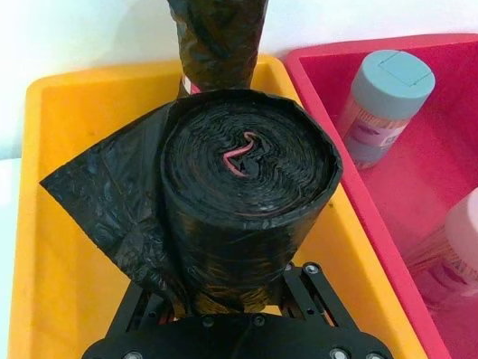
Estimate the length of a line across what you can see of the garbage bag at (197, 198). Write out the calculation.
Physical size ≈ 8.1 cm
Edges: (124, 272), (294, 102)
Size in pixels = √((294 − 124)² + (272 − 102)²) = 240 px
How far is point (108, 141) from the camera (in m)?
0.098
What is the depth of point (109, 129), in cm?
28.9
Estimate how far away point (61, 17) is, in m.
0.228
